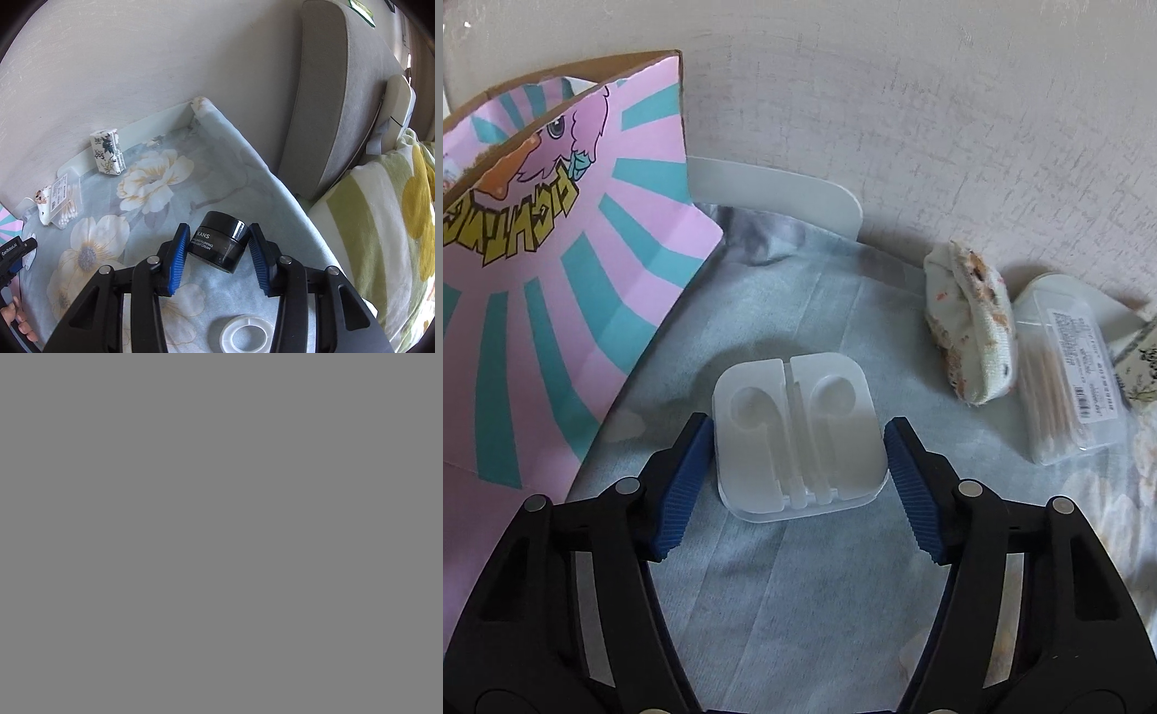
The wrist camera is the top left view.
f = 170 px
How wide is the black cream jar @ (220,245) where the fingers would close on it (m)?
0.033 metres
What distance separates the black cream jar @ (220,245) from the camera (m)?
0.091 metres
